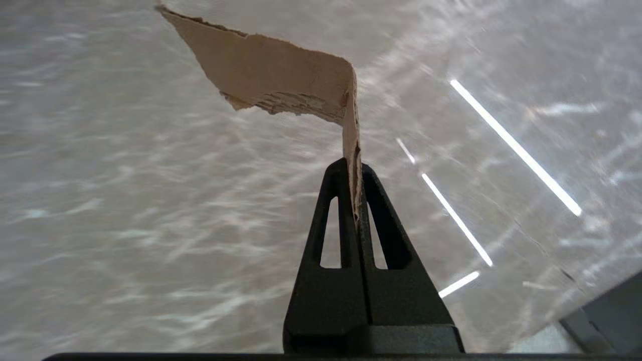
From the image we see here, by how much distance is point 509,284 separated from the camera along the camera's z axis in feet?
0.648

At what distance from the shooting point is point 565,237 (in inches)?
8.08

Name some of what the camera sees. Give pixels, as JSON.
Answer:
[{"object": "torn cardboard scrap", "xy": [281, 82]}]

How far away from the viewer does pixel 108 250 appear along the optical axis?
239 millimetres

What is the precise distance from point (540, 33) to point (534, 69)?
0.044 meters

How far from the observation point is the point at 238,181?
0.253 m

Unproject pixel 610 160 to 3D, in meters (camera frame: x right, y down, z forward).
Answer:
(0.201, -0.016, 0.225)

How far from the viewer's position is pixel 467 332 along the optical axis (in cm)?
18.8

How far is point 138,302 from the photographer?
219 millimetres

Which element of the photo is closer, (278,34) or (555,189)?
(555,189)

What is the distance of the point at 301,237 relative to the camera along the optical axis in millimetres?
227

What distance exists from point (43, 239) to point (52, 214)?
21 millimetres

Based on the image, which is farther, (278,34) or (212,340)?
(278,34)

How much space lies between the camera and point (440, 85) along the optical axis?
0.272 m

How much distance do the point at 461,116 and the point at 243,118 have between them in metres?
0.179

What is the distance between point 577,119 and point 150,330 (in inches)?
13.17

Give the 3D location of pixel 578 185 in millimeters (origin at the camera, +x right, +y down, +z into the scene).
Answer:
(174, 1, 220)
